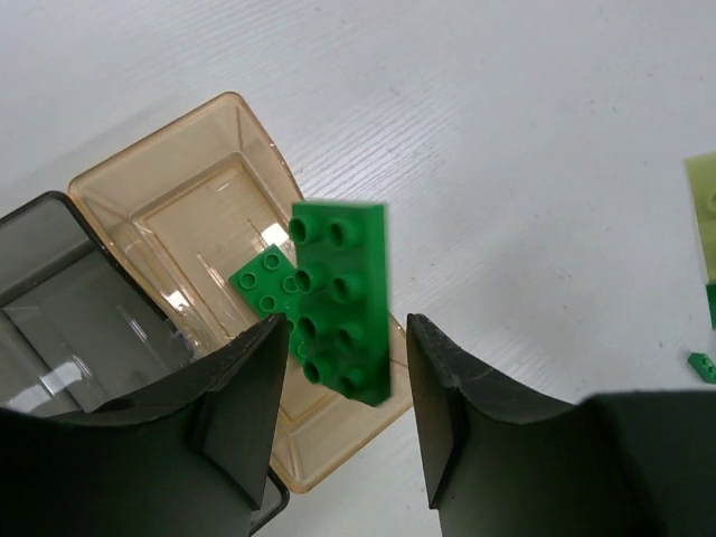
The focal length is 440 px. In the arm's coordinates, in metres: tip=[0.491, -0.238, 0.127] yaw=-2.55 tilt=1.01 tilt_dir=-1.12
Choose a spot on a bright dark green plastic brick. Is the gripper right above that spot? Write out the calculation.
Bright dark green plastic brick: at (339, 237)
Where the gripper would land: (344, 322)
Error right in the picture ≈ -0.005 m
Error up in the picture ≈ 0.025 m
Picture right, in the arm's axes = (cos(yaw), sin(yaw)) = (cos(-2.55), sin(-2.55)) = (-0.830, -0.558)
Picture up, in the arm's axes = (-sin(yaw), cos(yaw)) = (0.558, -0.830)
Move = error right × picture right + error up × picture up = -0.005 × (-0.830, -0.558) + 0.025 × (0.558, -0.830) = (0.018, -0.018) m
New position = tip + move = (0.491, -0.238) + (0.018, -0.018) = (0.509, -0.256) m
Distance to move = √(0.018² + (-0.018)²) = 0.025 m
Lined up (within 0.02 m)? 0.025 ≥ 0.02, so no
